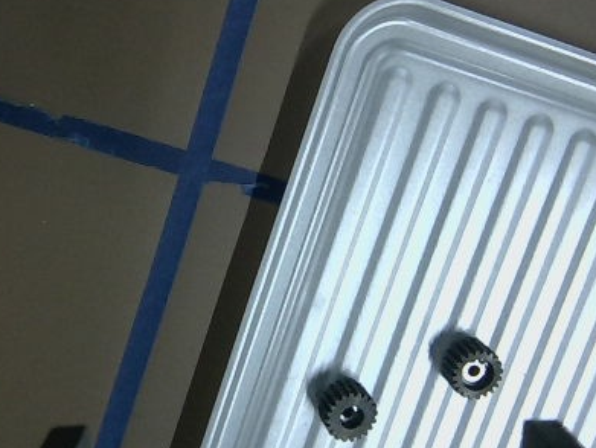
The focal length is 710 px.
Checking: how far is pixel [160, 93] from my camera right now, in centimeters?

25.5

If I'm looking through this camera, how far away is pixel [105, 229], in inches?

10.4

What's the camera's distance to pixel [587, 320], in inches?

11.9

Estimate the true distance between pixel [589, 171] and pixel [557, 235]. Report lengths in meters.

0.028

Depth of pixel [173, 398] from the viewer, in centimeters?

28.3

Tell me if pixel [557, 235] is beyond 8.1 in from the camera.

yes

